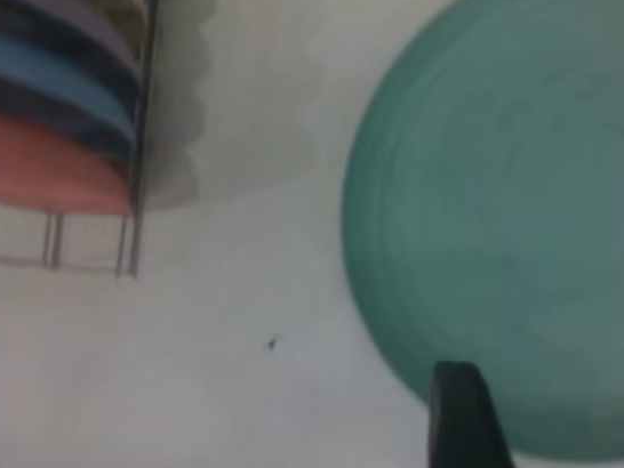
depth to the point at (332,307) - 36 cm
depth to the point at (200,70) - 44 cm
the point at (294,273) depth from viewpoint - 38 cm
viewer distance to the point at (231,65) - 42 cm
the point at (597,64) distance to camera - 30 cm
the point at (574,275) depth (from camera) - 29 cm
